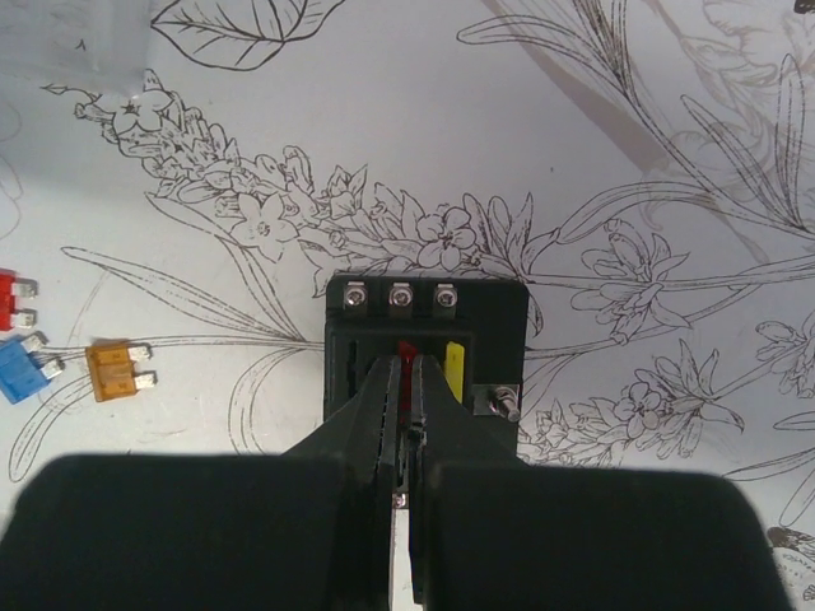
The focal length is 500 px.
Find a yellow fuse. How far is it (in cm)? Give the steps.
Location: (115, 378)
Endpoints: (116, 343), (127, 396)
Apparent size = √((127 − 116)² + (396 − 343)²) = 54 px
Real size ≈ 1.8 cm
Distance from the camera = focal length × real size / apparent size = 500 × 1.8 / 54 = 16.7 cm
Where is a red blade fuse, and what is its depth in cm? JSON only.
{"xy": [15, 289], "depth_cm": 16.0}
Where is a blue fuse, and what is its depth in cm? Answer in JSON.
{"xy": [23, 376], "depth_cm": 16.3}
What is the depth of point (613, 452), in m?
0.195
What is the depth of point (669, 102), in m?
0.175
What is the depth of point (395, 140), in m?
0.167
